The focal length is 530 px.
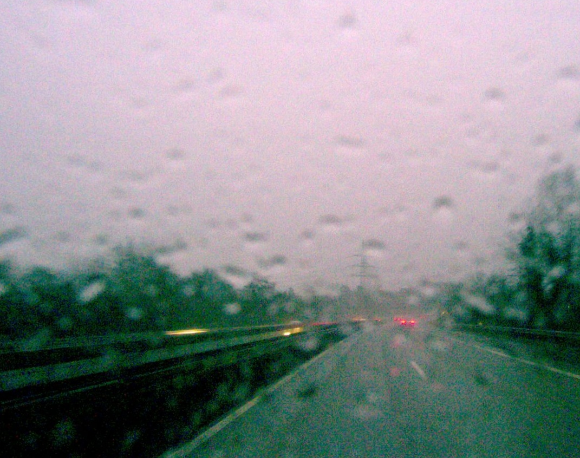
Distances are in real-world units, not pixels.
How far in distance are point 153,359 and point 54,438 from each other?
2.37 metres

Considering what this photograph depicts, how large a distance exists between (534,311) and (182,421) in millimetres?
36036

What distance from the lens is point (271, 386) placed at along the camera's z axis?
37.5ft

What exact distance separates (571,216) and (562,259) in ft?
12.0

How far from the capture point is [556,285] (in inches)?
1474

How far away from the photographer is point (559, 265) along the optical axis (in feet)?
123

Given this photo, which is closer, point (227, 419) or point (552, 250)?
point (227, 419)

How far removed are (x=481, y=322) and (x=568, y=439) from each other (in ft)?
144

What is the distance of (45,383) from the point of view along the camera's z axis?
7.03 meters

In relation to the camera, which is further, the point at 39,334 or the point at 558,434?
the point at 39,334

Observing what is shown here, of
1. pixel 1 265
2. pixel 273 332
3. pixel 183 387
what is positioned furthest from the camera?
pixel 1 265

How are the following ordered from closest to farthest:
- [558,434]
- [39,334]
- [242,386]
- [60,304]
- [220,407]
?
[558,434]
[220,407]
[242,386]
[39,334]
[60,304]

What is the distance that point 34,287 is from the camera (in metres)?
35.3

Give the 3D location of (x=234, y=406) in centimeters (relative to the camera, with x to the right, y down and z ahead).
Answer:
(-96, 309, 908)

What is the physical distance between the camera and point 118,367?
8.05 metres

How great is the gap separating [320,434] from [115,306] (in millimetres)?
38849

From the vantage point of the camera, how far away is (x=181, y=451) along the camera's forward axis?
236 inches

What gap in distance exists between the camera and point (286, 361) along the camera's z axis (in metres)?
17.7

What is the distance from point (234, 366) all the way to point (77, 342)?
7664mm

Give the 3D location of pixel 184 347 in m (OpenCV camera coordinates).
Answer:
(-2.07, 2.37, 10.68)

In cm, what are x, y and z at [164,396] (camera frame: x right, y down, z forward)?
(-237, 321, 1020)

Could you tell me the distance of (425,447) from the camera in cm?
576

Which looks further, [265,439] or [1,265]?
[1,265]
